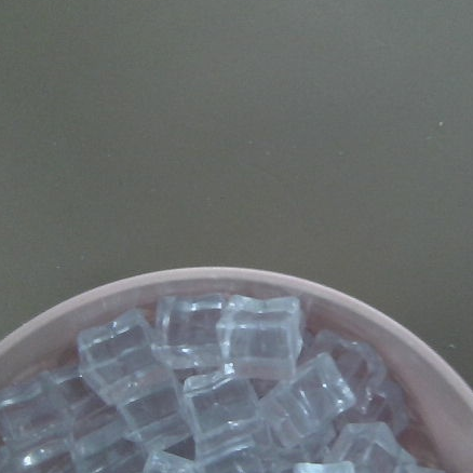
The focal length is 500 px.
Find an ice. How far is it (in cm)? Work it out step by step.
Location: (259, 332)
Endpoints: (218, 336), (301, 338)
Size in pixels = √((301 - 218)² + (338 - 336)²) = 83 px
Real size ≈ 2.8 cm
Depth = focal length × real size / size in pixels = 500 × 2.8 / 83 = 16.9 cm
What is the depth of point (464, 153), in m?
0.249
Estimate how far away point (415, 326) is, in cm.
24.3
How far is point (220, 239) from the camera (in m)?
0.249
